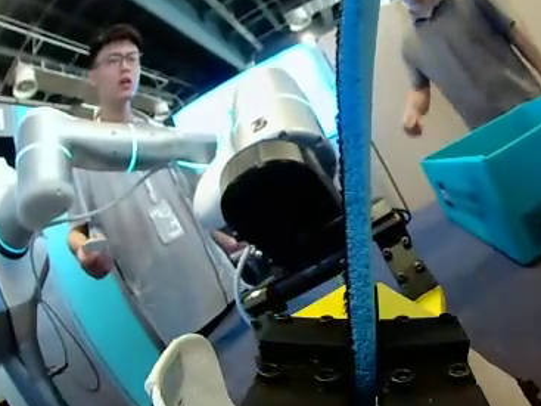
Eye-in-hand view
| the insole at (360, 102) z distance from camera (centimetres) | 6.3 |
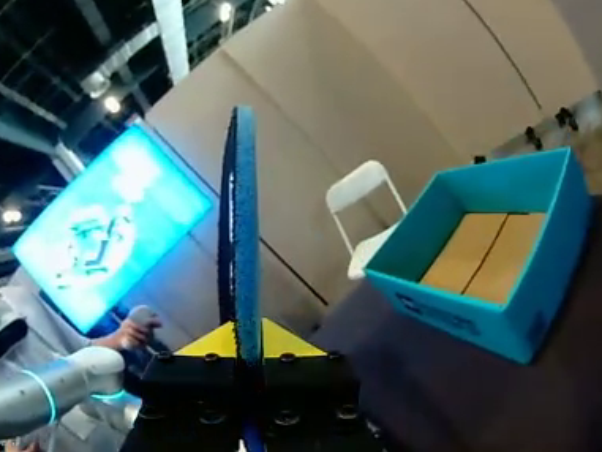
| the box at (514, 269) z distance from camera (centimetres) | 51.1 |
